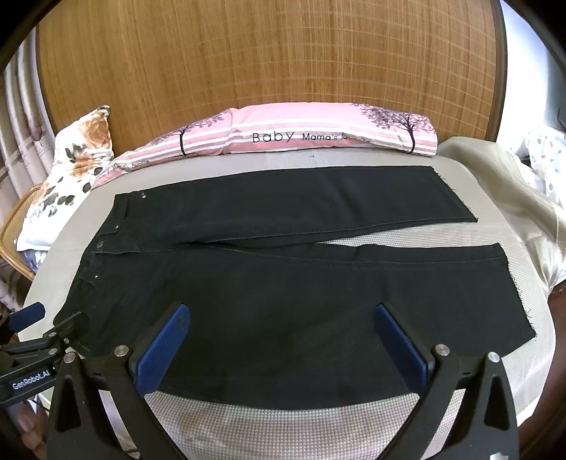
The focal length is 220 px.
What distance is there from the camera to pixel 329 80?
492mm

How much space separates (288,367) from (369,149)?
502 millimetres

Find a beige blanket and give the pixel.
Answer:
[502,191]

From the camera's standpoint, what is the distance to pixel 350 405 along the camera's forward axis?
15.7cm

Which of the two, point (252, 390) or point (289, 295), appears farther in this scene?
point (289, 295)

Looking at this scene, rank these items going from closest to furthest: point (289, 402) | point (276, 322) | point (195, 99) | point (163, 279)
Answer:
point (289, 402), point (276, 322), point (163, 279), point (195, 99)

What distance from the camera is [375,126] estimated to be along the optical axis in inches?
17.22

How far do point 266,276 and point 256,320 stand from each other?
0.190ft

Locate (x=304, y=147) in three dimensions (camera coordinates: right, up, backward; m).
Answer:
(0.054, 0.216, -0.477)

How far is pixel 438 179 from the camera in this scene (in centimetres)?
39.0

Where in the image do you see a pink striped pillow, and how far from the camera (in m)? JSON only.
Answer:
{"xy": [301, 131], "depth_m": 0.448}

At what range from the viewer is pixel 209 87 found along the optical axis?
0.523 meters

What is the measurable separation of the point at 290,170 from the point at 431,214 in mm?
285

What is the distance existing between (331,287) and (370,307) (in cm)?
5.2

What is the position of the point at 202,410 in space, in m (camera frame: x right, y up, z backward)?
(-0.078, -0.171, -0.158)

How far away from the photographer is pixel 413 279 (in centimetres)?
24.3

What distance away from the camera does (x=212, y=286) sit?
25.9 cm

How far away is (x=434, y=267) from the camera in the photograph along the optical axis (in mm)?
249
